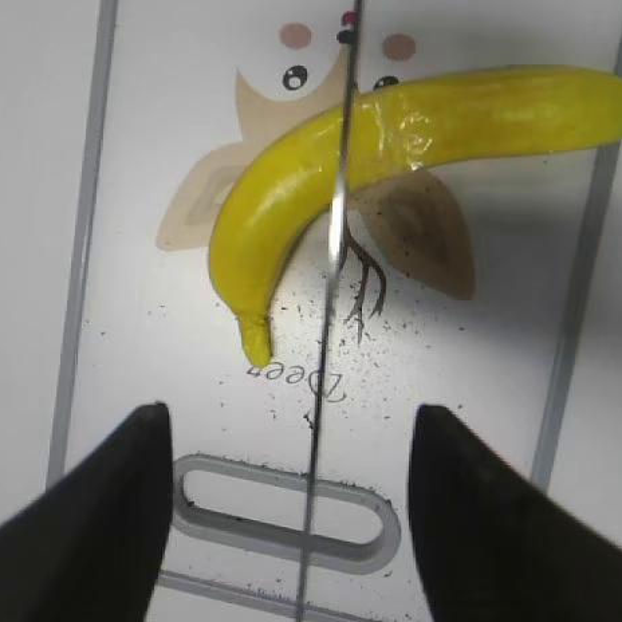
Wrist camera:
Prompt: Is it true that the plastic banana seen at [532, 109] is anywhere but the left half of the image?
Response: yes

Prompt: If the gripper was sweeping leftward in the camera view to line up with the plastic banana seen at [532, 109] and stopped now, which describes its error, overshot or stopped short?
Response: overshot

